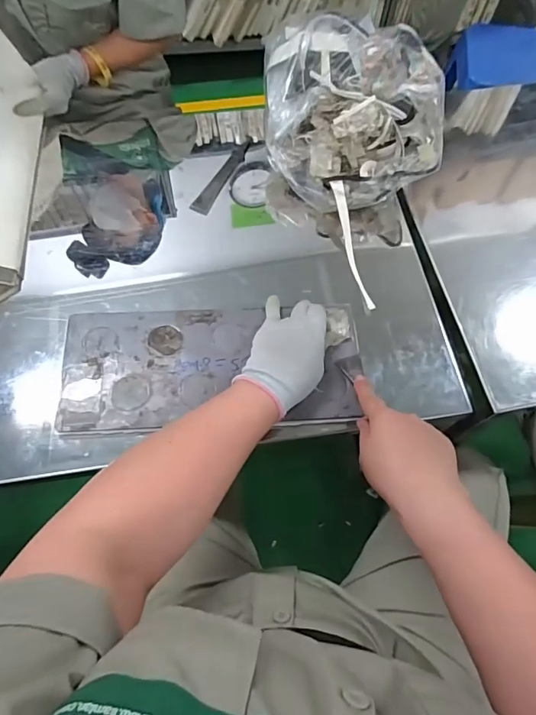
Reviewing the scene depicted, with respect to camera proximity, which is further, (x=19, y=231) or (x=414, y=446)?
(x=19, y=231)

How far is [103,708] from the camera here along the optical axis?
7.64 inches

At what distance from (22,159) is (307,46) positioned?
42.9 cm

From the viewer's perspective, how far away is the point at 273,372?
0.478 metres

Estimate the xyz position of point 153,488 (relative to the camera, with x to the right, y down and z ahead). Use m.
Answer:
(-0.091, 0.104, 0.363)

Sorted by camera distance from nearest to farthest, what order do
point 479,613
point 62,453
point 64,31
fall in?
point 479,613 < point 62,453 < point 64,31

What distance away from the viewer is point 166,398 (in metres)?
0.524

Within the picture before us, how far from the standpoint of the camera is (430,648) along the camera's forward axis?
48.9cm

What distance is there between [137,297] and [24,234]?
7.00 inches

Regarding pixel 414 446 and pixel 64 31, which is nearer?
pixel 414 446

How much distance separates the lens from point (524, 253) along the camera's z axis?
25.42 inches

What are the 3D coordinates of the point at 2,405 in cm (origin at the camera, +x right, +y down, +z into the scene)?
(-30.6, 5.5, 52.5)

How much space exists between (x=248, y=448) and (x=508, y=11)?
1.392m

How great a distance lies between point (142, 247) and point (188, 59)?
1369 millimetres

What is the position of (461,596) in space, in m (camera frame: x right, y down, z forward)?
(0.151, 0.186, 0.356)

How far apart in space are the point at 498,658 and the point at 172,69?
6.099 ft

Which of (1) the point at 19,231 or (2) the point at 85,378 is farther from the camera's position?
(1) the point at 19,231

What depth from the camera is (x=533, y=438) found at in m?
0.750

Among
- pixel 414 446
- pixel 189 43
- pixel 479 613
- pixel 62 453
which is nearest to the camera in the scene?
pixel 479 613

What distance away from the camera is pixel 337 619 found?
416mm

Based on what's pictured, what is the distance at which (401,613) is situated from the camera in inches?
20.92

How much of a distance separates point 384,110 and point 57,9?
531 millimetres

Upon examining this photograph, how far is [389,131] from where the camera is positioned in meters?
0.593
